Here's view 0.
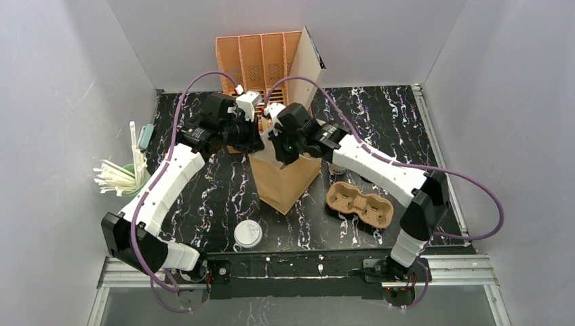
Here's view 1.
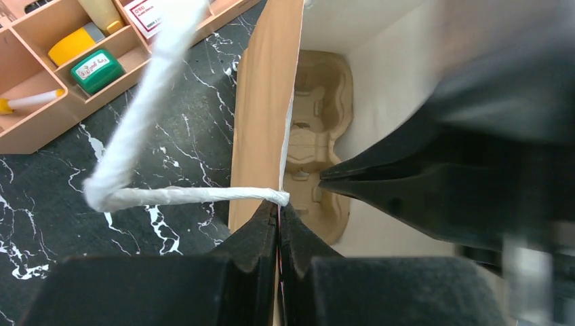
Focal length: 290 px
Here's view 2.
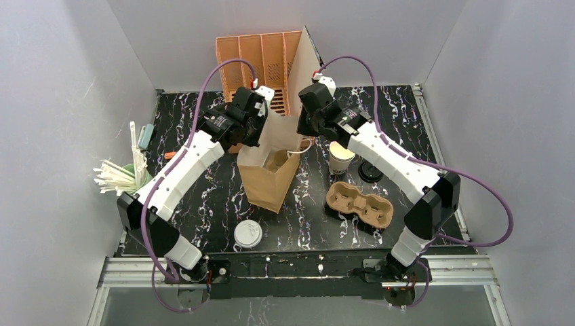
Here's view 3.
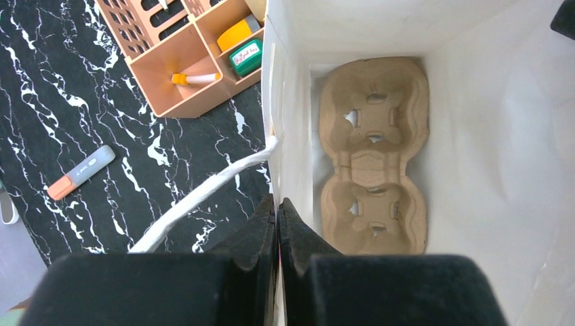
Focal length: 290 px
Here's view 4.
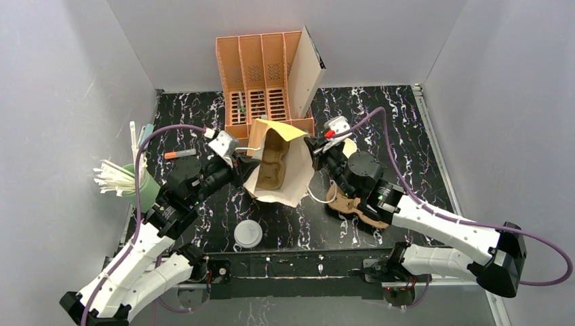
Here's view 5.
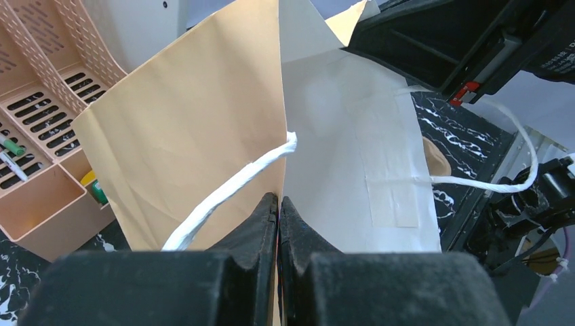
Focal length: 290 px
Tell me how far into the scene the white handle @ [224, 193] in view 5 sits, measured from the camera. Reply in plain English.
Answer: I'd estimate 11.6 cm.
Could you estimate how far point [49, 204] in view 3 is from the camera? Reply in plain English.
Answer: Depth: 44.0 cm.
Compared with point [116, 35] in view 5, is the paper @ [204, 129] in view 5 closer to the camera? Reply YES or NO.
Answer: YES
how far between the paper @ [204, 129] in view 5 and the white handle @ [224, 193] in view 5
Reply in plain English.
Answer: The distance is about 5.8 cm.
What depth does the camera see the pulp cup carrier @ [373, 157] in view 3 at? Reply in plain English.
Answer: The camera is 29.3 cm from the pulp cup carrier @ [373, 157] in view 3.
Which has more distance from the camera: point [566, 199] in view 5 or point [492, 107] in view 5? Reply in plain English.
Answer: Point [492, 107] in view 5 is more distant.
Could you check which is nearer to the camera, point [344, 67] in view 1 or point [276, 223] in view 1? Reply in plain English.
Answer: Point [276, 223] in view 1 is nearer.
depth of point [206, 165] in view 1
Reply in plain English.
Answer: Depth: 36.3 cm.
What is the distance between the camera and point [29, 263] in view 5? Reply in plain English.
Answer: The camera is 37.6 cm from point [29, 263] in view 5.
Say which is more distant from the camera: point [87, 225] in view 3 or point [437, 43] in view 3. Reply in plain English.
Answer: Point [87, 225] in view 3 is further away.
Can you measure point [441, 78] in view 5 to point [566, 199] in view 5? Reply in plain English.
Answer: Roughly 34.4 cm in a straight line.
